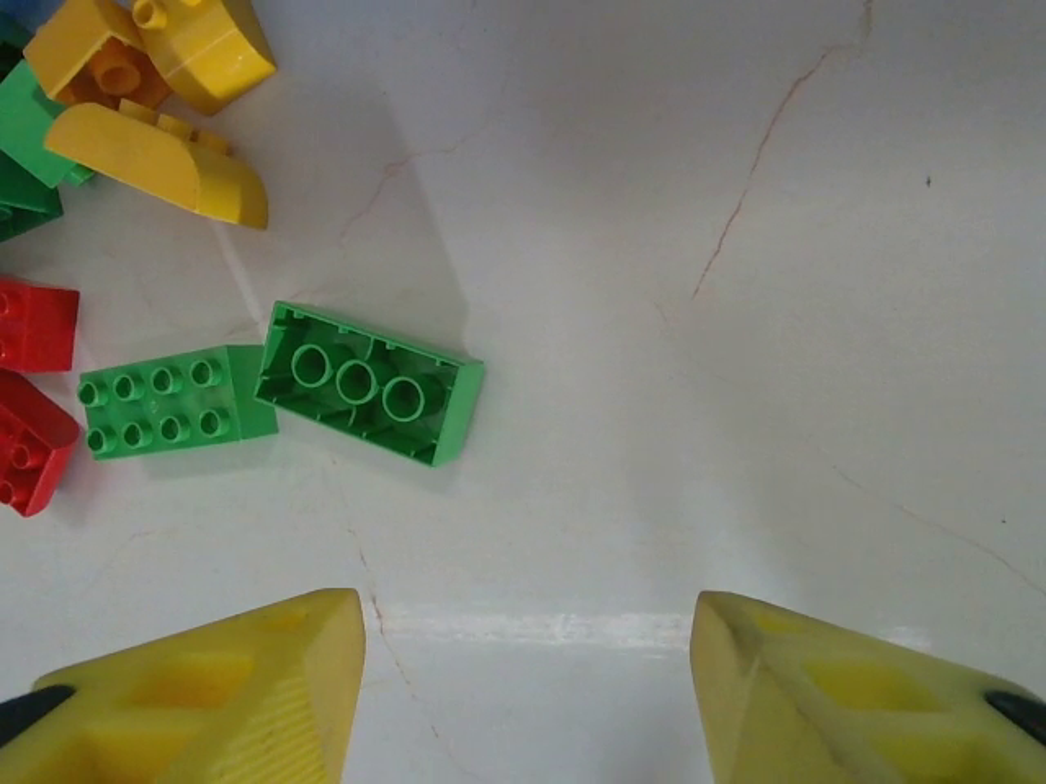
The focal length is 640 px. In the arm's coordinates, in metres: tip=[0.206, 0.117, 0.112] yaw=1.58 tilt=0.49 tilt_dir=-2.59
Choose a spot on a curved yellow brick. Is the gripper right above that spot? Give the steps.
Curved yellow brick: at (143, 147)
Spot straight below the gripper: (617, 488)
Gap right in the picture ≈ -0.139 m
Gap up in the picture ≈ 0.101 m
Picture right, in the arm's axes = (cos(yaw), sin(yaw)) = (cos(1.58), sin(1.58)) = (-0.009, 1.000)
Picture up, in the arm's axes = (-sin(yaw), cos(yaw)) = (-1.000, -0.009)
Move = gap right · picture right + gap up · picture up = -0.139 · (-0.009, 1.000) + 0.101 · (-1.000, -0.009) = (-0.100, -0.140) m
New position = tip + move = (0.206, 0.117) + (-0.100, -0.140) = (0.106, -0.023) m
Length of the move = √((-0.100)² + (-0.140)²) = 0.172 m
Lined up (within 0.02 m)? 0.172 ≥ 0.02, so no
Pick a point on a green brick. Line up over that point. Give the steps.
Green brick: at (401, 396)
Spot straight below the gripper: (617, 488)
Gap right in the picture ≈ -0.061 m
Gap up in the picture ≈ 0.027 m
Picture right, in the arm's axes = (cos(yaw), sin(yaw)) = (cos(1.58), sin(1.58)) = (-0.009, 1.000)
Picture up, in the arm's axes = (-sin(yaw), cos(yaw)) = (-1.000, -0.009)
Move = gap right · picture right + gap up · picture up = -0.061 · (-0.009, 1.000) + 0.027 · (-1.000, -0.009) = (-0.026, -0.061) m
New position = tip + move = (0.206, 0.117) + (-0.026, -0.061) = (0.180, 0.056) m
Length of the move = √((-0.026)² + (-0.061)²) = 0.066 m
Lined up already (within 0.02 m)? 0.066 ≥ 0.02, so no
